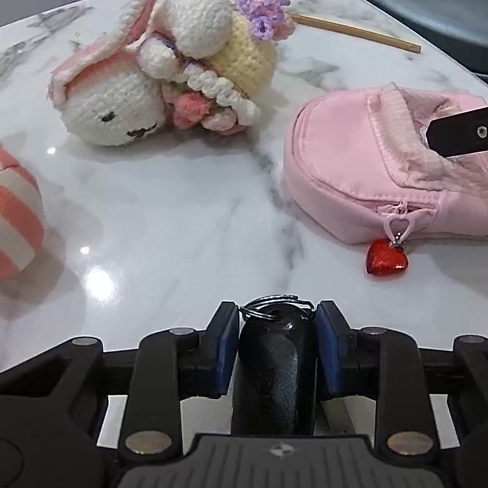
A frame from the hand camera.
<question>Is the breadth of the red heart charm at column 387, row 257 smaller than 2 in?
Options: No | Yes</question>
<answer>Yes</answer>
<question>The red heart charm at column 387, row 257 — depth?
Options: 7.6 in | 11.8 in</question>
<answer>7.6 in</answer>
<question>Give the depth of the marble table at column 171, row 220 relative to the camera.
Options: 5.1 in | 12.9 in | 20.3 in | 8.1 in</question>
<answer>8.1 in</answer>
